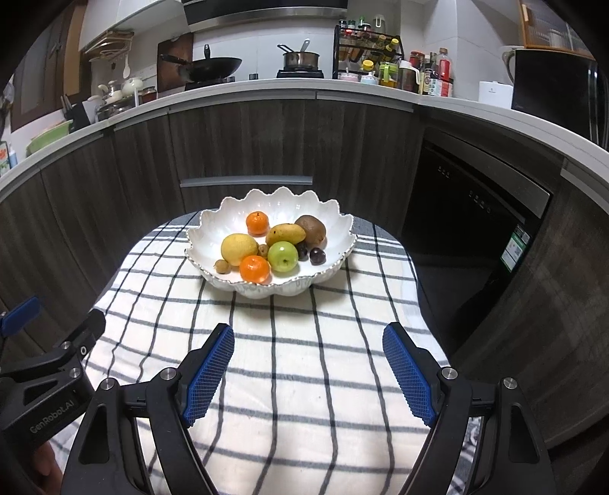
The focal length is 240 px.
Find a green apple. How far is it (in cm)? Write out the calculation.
Location: (282, 256)
Endpoints: (277, 241), (288, 273)
Apparent size = √((288 - 277)² + (273 - 241)²) = 34 px
Physical size ≈ 5.1 cm
Distance = focal length · physical size / apparent size = 240 · 5.1 / 34 = 36.0 cm
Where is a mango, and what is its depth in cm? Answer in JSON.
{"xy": [285, 233], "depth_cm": 36.3}
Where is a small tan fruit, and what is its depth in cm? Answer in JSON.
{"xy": [221, 265], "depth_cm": 35.2}
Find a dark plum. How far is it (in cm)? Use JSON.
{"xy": [317, 255], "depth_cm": 37.7}
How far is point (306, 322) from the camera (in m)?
0.31
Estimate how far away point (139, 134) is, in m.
0.70
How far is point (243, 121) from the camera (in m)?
0.72
